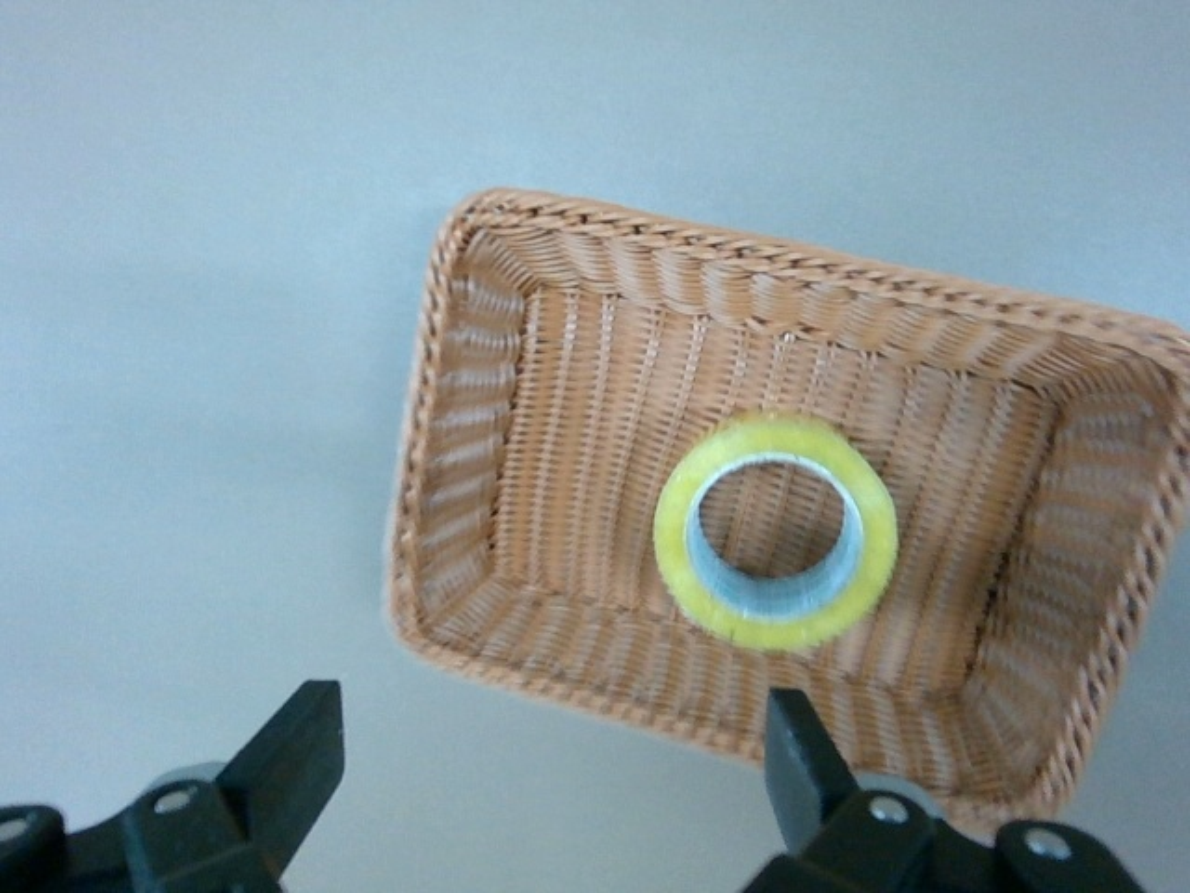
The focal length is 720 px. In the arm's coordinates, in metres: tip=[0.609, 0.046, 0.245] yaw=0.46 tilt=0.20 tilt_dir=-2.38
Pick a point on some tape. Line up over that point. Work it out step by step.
Tape: at (804, 609)
Going straight down, the gripper lands at: (654, 523)
Offset right in the image ≈ 0.072 m
Offset up in the image ≈ -0.041 m
Image right, in the arm's axes = (cos(yaw), sin(yaw)) = (cos(0.46), sin(0.46)) = (0.896, 0.444)
Image up, in the arm's axes = (-sin(yaw), cos(yaw)) = (-0.444, 0.896)
Move = offset right × image right + offset up × image up = 0.072 × (0.896, 0.444) + (-0.041) × (-0.444, 0.896) = (0.083, -0.005) m
Target = tip + move = (0.609, 0.046) + (0.083, -0.005) = (0.692, 0.041) m
Distance to move = √(0.083² + (-0.005)²) = 0.083 m
Lined up already (within 0.02 m)? 0.083 ≥ 0.02, so no
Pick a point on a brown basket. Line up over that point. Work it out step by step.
Brown basket: at (592, 335)
Going straight down, the gripper lands at: (654, 523)
Offset right in the image ≈ -0.038 m
Offset up in the image ≈ 0.092 m
Image right, in the arm's axes = (cos(yaw), sin(yaw)) = (cos(0.46), sin(0.46)) = (0.896, 0.444)
Image up, in the arm's axes = (-sin(yaw), cos(yaw)) = (-0.444, 0.896)
Move = offset right × image right + offset up × image up = -0.038 × (0.896, 0.444) + 0.092 × (-0.444, 0.896) = (-0.075, 0.066) m
Target = tip + move = (0.609, 0.046) + (-0.075, 0.066) = (0.534, 0.112) m
Distance to move = √((-0.075)² + 0.066²) = 0.100 m
Lined up already (within 0.02 m)? 0.100 ≥ 0.02, so no
